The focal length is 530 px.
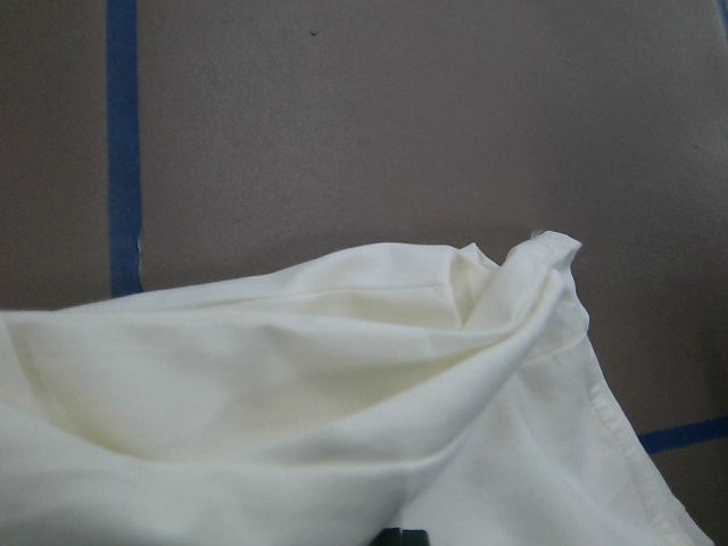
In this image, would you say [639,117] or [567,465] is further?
[639,117]

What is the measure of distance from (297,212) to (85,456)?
0.107 metres

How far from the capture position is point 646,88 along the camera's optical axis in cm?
32.2

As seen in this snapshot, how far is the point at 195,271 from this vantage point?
179 mm

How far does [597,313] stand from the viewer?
25.8 cm

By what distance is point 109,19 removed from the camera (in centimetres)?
18.8

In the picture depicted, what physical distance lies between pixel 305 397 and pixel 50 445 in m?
0.071

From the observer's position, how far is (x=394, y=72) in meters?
0.239

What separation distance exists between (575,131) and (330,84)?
14.1 centimetres

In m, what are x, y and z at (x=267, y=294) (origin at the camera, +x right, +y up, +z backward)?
(-0.033, -0.006, -0.180)

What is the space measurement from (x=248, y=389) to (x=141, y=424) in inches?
1.25

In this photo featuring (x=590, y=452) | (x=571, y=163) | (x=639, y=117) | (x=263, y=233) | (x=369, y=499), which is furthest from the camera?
(x=639, y=117)

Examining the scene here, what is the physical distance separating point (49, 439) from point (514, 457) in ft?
0.494

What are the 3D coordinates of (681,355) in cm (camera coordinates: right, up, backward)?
(16.6, -4.2, -27.6)

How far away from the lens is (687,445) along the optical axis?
0.857 ft

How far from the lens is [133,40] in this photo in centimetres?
19.0

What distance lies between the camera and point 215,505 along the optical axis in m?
0.143

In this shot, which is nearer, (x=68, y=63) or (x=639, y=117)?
(x=68, y=63)

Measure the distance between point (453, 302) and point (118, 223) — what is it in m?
0.126

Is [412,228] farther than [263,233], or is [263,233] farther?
[412,228]

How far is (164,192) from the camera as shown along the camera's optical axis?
0.596 ft

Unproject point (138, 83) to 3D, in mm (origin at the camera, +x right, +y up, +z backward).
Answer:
(-80, 68, -187)

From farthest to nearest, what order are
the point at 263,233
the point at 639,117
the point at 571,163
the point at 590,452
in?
1. the point at 639,117
2. the point at 571,163
3. the point at 590,452
4. the point at 263,233
